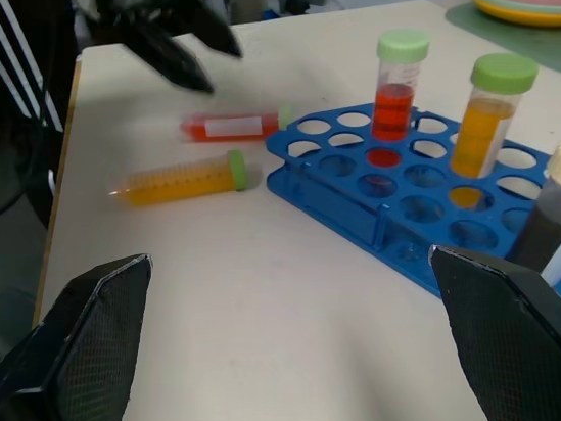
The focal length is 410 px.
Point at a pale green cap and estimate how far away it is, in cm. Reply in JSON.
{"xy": [405, 46], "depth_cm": 27.1}
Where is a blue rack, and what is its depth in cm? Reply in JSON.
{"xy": [379, 192], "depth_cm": 28.3}
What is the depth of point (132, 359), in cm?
8.4
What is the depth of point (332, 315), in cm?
25.7
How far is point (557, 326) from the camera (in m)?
0.062
